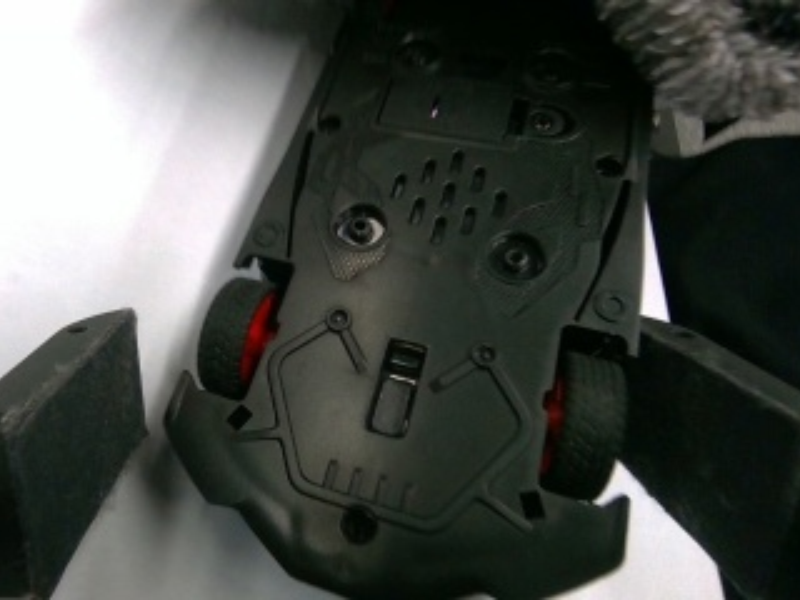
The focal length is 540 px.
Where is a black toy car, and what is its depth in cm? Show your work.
Location: (398, 423)
Opposite edges: (229, 284), (636, 309)
Size in pixels = sqrt((636 - 229)^2 + (309 - 284)^2) = 408 px
Real size: about 6.3 cm
Depth = focal length * real size / size in pixels = 540 * 6.3 / 408 = 8.3 cm
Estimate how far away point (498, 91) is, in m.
0.096
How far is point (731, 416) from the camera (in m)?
0.072
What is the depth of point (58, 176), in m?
0.117
